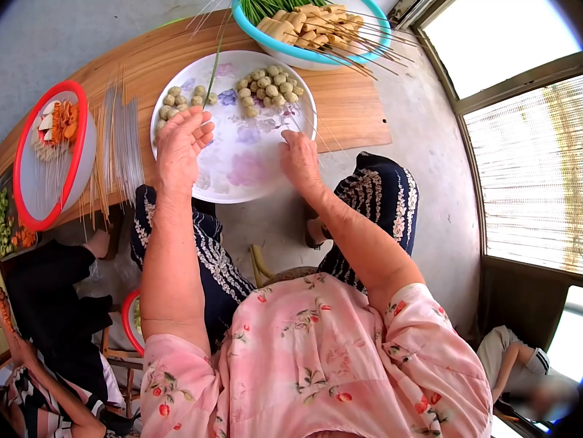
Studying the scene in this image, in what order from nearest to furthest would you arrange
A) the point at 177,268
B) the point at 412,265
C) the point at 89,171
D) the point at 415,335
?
the point at 415,335 < the point at 177,268 < the point at 412,265 < the point at 89,171

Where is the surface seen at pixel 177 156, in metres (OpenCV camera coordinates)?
(-0.141, -0.078, 0.246)

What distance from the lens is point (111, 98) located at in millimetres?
372

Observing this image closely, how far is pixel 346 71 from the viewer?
0.44 metres

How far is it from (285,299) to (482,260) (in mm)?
1316

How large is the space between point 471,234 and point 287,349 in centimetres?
120.8

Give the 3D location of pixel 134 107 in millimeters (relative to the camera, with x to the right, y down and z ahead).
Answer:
(-374, -266, 390)

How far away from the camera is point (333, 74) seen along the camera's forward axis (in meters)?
0.45

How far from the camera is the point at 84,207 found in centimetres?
38.2

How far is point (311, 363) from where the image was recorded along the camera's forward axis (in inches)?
8.89

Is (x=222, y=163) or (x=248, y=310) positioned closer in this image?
(x=248, y=310)

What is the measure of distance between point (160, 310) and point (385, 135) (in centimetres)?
57.4

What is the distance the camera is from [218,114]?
0.43 meters

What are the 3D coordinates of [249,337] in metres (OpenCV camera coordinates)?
(-0.055, 0.159, 0.267)

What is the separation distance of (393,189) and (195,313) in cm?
36.4

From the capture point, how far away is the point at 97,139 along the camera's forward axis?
1.229ft

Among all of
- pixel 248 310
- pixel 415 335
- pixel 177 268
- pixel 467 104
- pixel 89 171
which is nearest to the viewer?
pixel 415 335

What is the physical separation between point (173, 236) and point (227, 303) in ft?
0.51

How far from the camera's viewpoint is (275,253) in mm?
780

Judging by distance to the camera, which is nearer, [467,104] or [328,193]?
[328,193]

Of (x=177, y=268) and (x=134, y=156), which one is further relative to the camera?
(x=134, y=156)

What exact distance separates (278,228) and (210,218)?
1.142 ft

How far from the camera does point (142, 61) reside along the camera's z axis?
0.38m
